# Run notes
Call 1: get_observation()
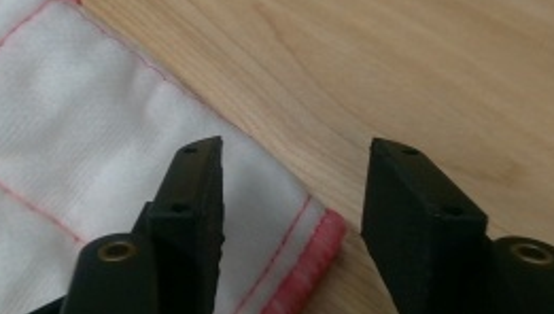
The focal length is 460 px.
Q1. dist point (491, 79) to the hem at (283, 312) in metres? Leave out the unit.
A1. 0.095

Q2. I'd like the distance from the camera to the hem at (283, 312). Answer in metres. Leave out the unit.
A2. 0.112

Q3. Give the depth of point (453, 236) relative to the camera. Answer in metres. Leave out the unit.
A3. 0.071

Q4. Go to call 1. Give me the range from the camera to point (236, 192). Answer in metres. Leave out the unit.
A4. 0.124

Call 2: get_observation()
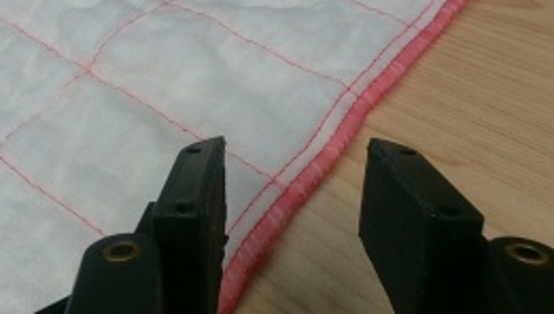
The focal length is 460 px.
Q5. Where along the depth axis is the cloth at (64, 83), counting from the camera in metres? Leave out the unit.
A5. 0.168

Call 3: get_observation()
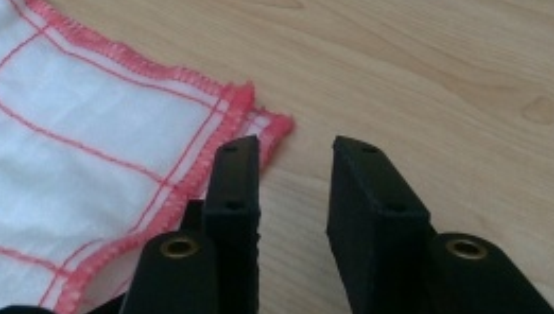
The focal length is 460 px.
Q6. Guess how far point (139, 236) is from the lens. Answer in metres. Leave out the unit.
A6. 0.144

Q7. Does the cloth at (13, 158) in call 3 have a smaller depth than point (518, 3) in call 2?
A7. Yes.

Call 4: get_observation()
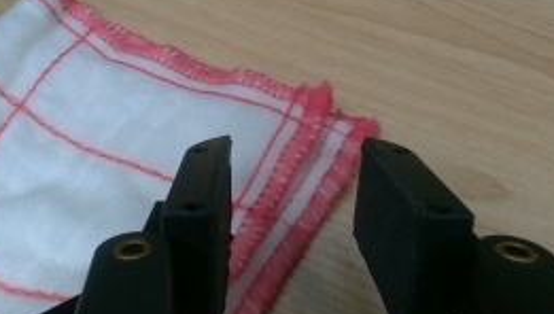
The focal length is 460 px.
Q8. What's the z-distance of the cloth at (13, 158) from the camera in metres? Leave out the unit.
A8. 0.143

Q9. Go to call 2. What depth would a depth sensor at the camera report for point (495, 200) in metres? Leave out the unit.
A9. 0.150

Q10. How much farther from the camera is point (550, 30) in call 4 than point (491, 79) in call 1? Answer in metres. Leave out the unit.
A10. 0.026

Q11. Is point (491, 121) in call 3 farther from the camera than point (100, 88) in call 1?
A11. Yes.

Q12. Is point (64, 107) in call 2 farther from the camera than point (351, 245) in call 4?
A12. Yes.

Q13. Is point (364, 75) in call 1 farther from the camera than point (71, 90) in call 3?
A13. No.

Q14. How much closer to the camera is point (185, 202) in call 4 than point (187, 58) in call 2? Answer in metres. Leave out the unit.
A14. 0.101

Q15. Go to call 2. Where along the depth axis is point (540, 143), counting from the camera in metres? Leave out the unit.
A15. 0.163

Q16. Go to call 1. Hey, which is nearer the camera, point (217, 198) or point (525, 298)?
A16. point (525, 298)

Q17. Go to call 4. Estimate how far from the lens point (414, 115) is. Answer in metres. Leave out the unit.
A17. 0.153

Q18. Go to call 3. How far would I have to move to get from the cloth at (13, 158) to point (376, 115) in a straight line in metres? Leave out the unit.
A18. 0.134

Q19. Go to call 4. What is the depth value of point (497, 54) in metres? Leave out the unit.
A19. 0.166

